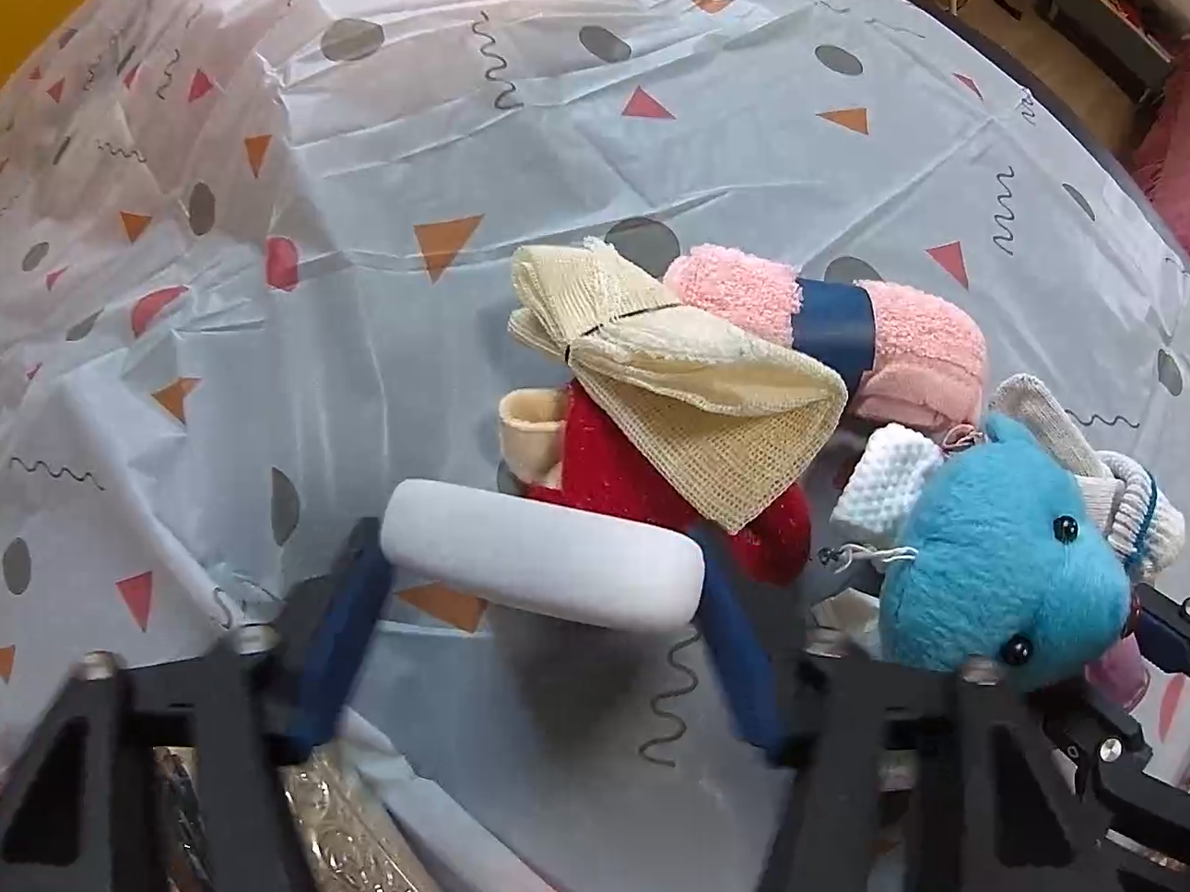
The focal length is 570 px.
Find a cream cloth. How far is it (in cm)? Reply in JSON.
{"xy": [732, 414], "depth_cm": 13.1}
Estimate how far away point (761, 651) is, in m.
0.074
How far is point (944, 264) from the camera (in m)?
0.211
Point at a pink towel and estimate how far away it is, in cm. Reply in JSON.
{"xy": [926, 380], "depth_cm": 15.7}
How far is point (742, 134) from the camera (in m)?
0.247
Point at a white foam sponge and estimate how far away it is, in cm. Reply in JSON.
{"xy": [547, 559], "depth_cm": 9.1}
